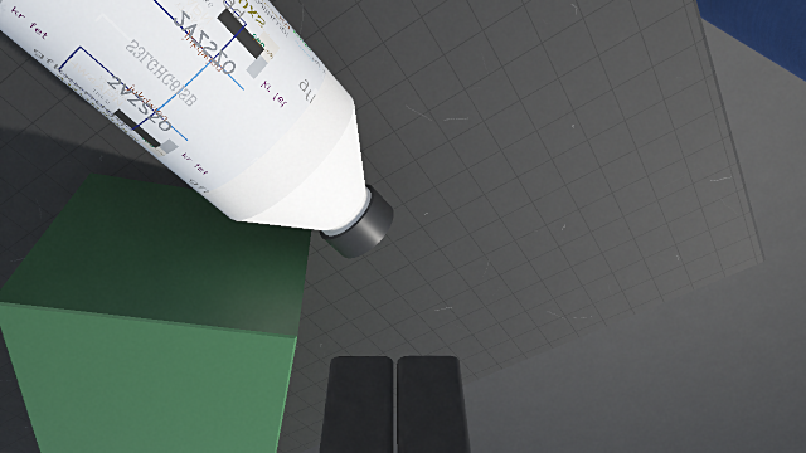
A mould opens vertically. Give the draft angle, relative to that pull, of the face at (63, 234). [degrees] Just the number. 0
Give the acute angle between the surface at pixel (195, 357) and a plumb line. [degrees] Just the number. 90
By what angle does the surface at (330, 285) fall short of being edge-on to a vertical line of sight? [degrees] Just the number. 90
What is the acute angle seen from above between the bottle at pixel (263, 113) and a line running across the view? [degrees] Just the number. 54
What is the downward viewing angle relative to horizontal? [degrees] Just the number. 52
